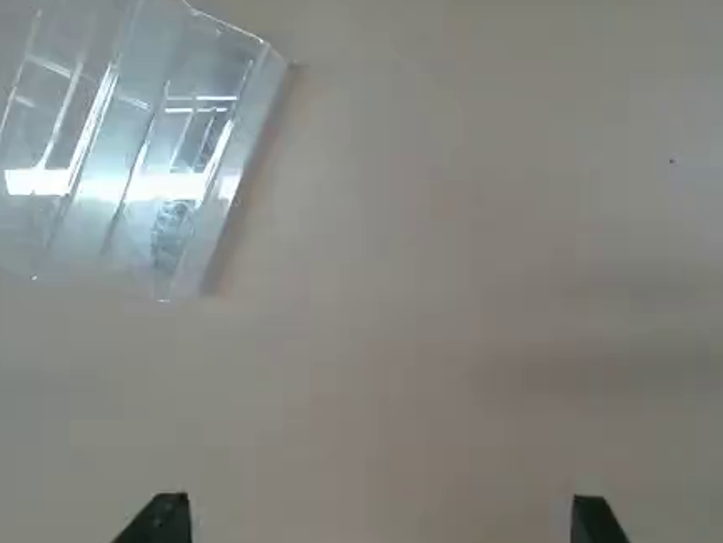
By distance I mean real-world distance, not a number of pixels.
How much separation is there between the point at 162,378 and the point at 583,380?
1.334 ft

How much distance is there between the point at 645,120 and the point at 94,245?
526 mm

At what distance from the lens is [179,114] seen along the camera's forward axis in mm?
615

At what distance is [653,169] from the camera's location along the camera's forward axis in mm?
576

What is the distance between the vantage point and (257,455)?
63.8 cm

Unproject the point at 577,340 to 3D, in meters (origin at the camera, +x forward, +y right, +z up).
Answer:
(0.595, 0.204, -0.065)

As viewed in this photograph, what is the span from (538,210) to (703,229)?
15.4cm

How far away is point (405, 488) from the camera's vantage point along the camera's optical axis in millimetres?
624

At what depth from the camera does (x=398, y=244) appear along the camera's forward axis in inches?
23.92

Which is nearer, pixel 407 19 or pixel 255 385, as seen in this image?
pixel 407 19

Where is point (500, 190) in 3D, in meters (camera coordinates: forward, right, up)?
(0.593, 0.129, 0.075)

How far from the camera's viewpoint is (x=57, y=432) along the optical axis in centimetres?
65.9

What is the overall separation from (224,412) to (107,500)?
0.15 metres

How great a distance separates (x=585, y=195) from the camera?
1.919 ft

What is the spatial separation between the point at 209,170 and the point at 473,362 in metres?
0.31

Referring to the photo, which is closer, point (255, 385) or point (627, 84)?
point (627, 84)

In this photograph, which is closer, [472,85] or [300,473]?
[472,85]

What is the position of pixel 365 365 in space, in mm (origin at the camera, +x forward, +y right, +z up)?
(619, 5, -90)

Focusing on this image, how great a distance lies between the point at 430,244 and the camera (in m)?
0.60

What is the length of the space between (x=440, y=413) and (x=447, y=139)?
260 millimetres

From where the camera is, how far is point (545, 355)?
0.60 meters
